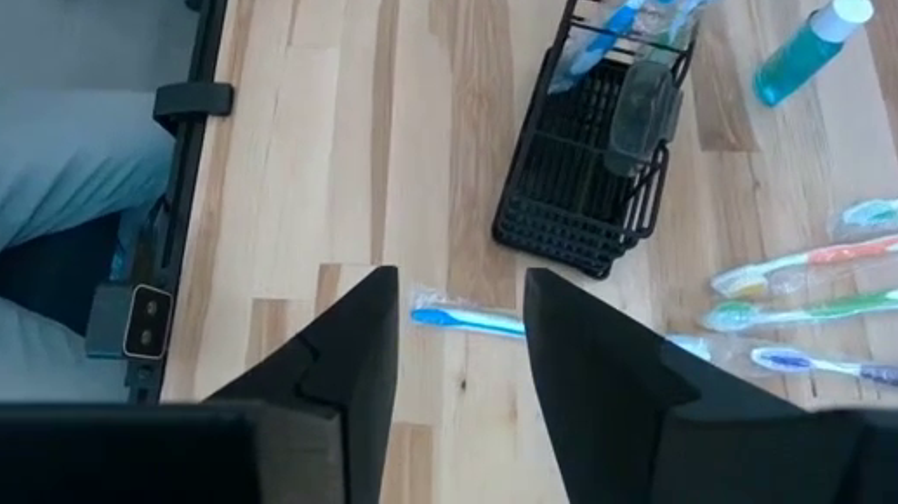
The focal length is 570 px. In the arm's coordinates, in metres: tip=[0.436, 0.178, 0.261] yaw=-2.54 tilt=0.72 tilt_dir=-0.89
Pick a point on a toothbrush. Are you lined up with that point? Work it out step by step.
Toothbrush: pixel (742, 280)
Going straight down, the gripper lands at: (454, 371)
Gap right in the image ~ 0.184 m
Gap up in the image ~ 0.054 m
Image right, in the arm's axes = (cos(yaw), sin(yaw)) = (cos(-2.54), sin(-2.54)) = (-0.824, -0.566)
Image up, in the arm's axes = (-sin(yaw), cos(yaw)) = (0.566, -0.824)
Move = gap right * image right + gap up * image up = 0.184 * (-0.824, -0.566) + 0.054 * (0.566, -0.824) = (-0.121, -0.149) m
Target = tip + move = (0.436, 0.178) + (-0.121, -0.149) = (0.315, 0.029) m
Length of the move = sqrt((-0.121)**2 + (-0.149)**2) = 0.192 m
Lined up (within 0.02 m)? 0.192 >= 0.02, so no
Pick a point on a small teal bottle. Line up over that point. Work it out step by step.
Small teal bottle: pixel (834, 23)
Going straight down, the gripper lands at: (454, 371)
Gap right in the image ~ 0.229 m
Gap up in the image ~ 0.190 m
Image right, in the arm's axes = (cos(yaw), sin(yaw)) = (cos(-2.54), sin(-2.54)) = (-0.824, -0.566)
Image up, in the arm's axes = (-sin(yaw), cos(yaw)) = (0.566, -0.824)
Move = gap right * image right + gap up * image up = 0.229 * (-0.824, -0.566) + 0.190 * (0.566, -0.824) = (-0.081, -0.286) m
Target = tip + move = (0.436, 0.178) + (-0.081, -0.286) = (0.355, -0.108) m
Length of the move = sqrt((-0.081)**2 + (-0.286)**2) = 0.297 m
Lined up before the move (within 0.02 m)? 0.297 >= 0.02, so no
